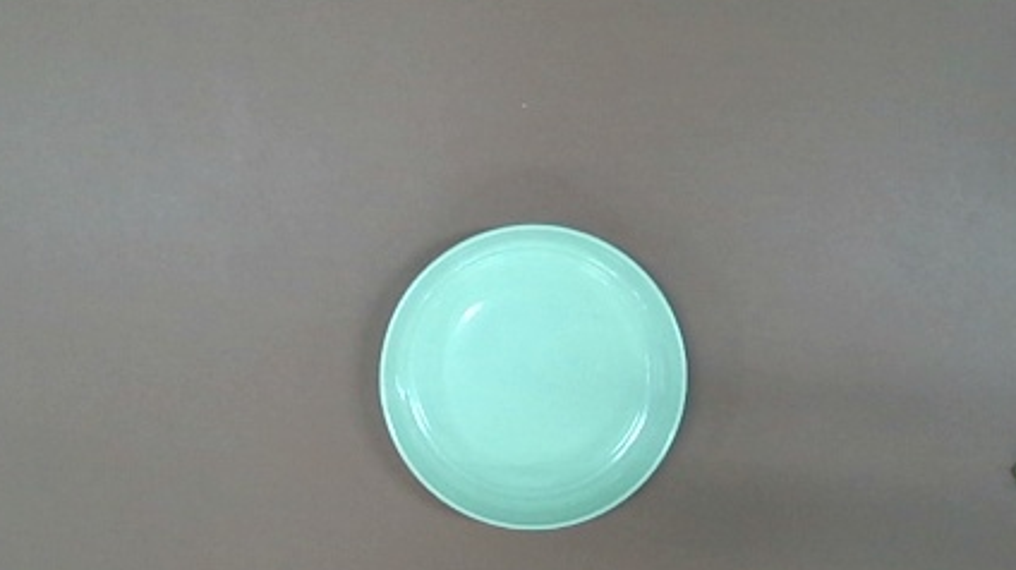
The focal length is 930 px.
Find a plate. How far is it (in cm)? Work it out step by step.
Pixel: (530, 358)
Opposite edges: (379, 377), (686, 377)
Size in the image = 686 - 379 = 307 px
True size: about 20.0 cm
Depth = focal length * true size / size in the image = 930 * 20.0 / 307 = 60.6 cm
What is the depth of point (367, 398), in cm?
63.0
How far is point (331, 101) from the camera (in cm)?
62.0
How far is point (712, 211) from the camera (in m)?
0.627
